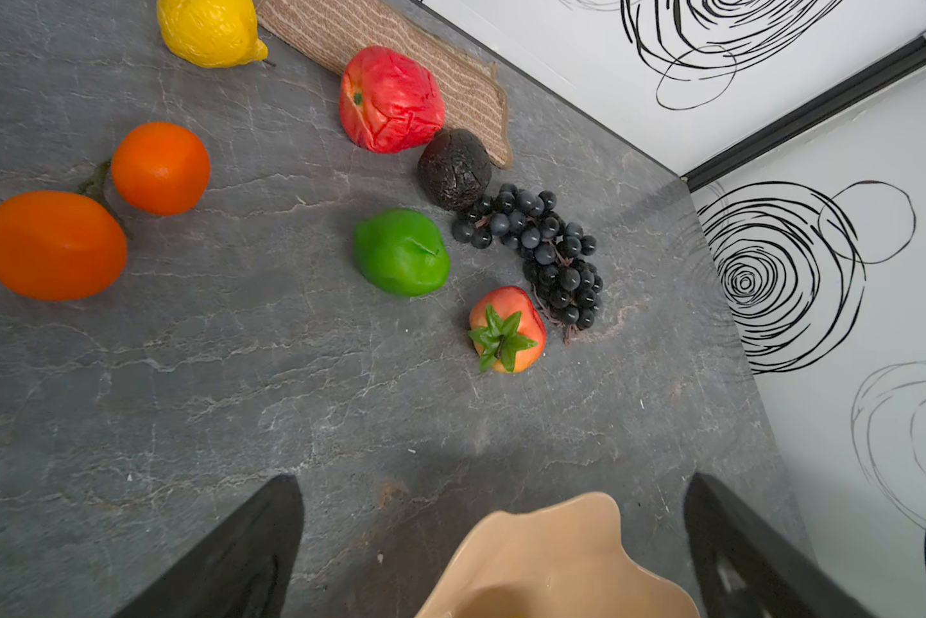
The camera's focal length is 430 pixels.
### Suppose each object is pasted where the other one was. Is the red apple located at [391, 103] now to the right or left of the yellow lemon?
left

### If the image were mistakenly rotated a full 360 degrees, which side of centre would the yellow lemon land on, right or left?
left

